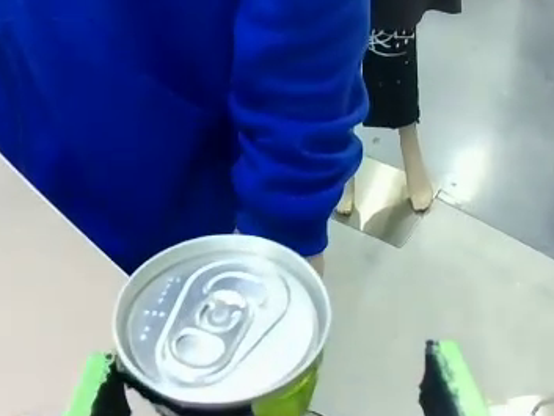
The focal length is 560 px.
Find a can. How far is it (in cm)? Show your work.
Pixel: (222, 322)
Opposite edges: (121, 370), (311, 396)
Span in pixels = √((311 - 121)² + (396 - 370)²) = 192 px
True span ≈ 4.4 cm
Depth = focal length · true span / span in pixels = 560 · 4.4 / 192 = 12.8 cm
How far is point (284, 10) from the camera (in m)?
0.339
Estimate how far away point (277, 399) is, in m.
0.119
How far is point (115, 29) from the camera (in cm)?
36.9
